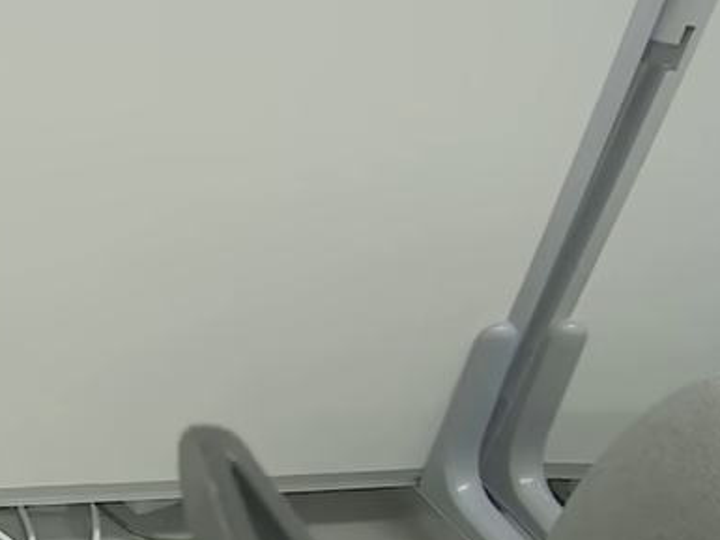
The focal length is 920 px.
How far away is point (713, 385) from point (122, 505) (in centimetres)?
50.1

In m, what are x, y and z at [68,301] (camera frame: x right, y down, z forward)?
(-0.214, 0.020, 0.678)

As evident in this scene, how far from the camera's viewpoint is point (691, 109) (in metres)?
0.896

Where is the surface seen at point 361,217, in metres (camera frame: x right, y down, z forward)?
(-0.001, -0.041, 0.781)

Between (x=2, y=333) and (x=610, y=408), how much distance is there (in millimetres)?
635

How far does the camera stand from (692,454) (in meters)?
0.647

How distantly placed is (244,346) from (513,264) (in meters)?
0.248

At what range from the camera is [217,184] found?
2.303 feet

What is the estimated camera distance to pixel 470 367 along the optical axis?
0.914 m

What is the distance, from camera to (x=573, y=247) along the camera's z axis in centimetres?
91.1

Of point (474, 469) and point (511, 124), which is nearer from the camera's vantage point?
point (511, 124)

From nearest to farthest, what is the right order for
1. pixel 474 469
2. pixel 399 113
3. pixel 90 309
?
1. pixel 90 309
2. pixel 399 113
3. pixel 474 469

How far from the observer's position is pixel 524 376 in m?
0.957

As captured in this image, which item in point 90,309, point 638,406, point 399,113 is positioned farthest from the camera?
point 638,406

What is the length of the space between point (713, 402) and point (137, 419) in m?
0.403

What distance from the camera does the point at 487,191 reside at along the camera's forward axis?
2.725 ft

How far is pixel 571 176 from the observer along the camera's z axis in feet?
2.853

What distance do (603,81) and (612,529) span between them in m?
0.358

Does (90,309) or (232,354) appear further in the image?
(232,354)

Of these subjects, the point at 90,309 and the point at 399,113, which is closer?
the point at 90,309

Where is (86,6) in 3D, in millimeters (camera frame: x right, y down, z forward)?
(-172, -174, 598)

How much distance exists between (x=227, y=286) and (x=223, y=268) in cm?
1.8

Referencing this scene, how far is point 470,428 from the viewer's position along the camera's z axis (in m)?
0.946
